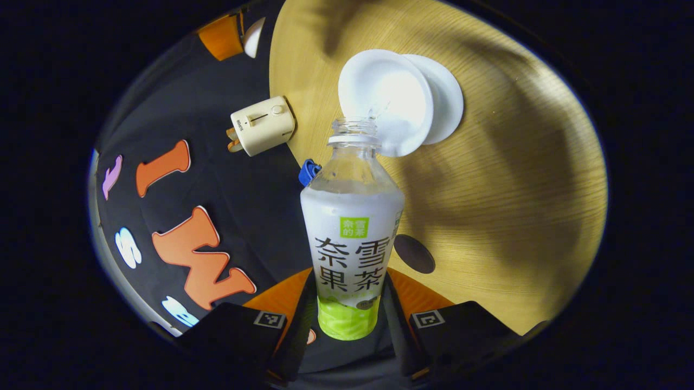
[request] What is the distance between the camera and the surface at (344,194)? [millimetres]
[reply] 74 mm.
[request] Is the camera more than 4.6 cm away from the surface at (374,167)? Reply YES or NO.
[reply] YES.
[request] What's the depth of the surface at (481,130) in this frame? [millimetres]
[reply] 78 mm.
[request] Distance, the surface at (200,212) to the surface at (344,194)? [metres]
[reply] 0.540 m.
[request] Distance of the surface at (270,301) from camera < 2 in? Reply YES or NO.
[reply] NO.
